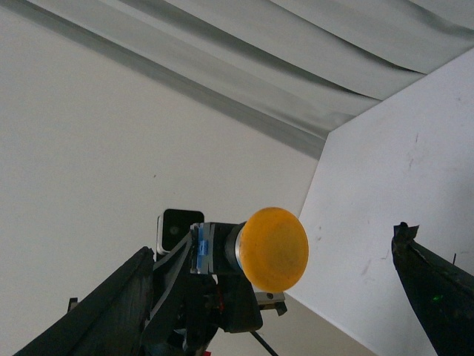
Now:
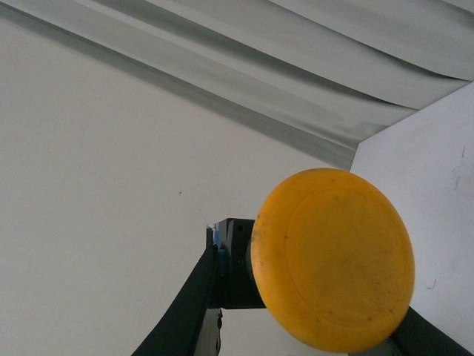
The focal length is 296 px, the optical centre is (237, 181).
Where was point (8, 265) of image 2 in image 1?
out of view
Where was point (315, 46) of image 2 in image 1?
[290, 35]
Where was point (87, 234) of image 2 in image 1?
[61, 214]
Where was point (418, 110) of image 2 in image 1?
[381, 100]
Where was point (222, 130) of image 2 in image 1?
[200, 116]
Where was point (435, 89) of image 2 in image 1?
[397, 82]
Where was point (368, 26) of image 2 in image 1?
[338, 18]
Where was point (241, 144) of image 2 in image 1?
[218, 130]
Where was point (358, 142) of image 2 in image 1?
[328, 131]
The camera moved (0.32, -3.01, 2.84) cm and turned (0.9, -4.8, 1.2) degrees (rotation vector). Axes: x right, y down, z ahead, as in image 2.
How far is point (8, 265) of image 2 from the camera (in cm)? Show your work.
In image 1: out of view, so can't triangulate
Estimated depth ~ 67.4 cm
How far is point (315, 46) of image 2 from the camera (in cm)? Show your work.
In image 1: (290, 35)
Lens distortion: small
With the camera's turn undone = (290, 35) rotated by (-0.9, 4.8, -1.2) degrees = (312, 37)
Parallax in y = 37 - 46 = -9 px, too small to triangulate
Estimated depth ~ 50.3 cm
